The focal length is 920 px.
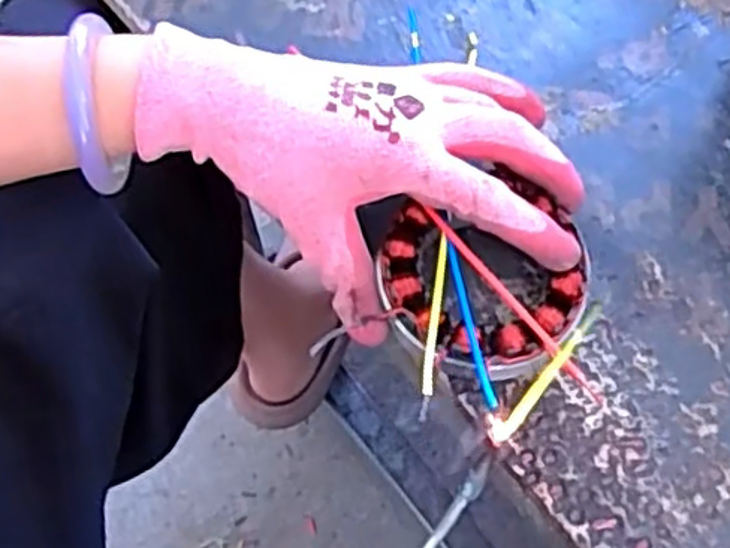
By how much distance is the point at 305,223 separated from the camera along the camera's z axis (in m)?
0.365

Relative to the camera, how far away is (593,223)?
16.59 inches

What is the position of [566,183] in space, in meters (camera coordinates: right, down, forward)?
(0.084, -0.038, 0.381)

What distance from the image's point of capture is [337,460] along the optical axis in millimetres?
939

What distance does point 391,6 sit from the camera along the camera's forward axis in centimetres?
47.1

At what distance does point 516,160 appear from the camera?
373 millimetres

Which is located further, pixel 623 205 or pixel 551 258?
pixel 623 205

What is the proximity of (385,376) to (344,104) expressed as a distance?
1.543 feet

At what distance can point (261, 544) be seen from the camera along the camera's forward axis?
0.915m

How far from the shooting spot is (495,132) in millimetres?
365

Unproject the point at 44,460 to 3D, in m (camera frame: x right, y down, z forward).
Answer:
(-0.147, 0.085, 0.433)

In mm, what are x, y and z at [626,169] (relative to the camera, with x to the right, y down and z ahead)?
(124, -50, 433)

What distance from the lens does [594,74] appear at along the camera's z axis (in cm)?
45.4

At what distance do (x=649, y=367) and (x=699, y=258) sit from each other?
5.9 cm

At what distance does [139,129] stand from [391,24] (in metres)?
0.167

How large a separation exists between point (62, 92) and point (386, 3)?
0.189m

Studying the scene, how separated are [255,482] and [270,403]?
7.77 inches

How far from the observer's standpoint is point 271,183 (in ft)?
1.173

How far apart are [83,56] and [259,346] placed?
0.386 meters
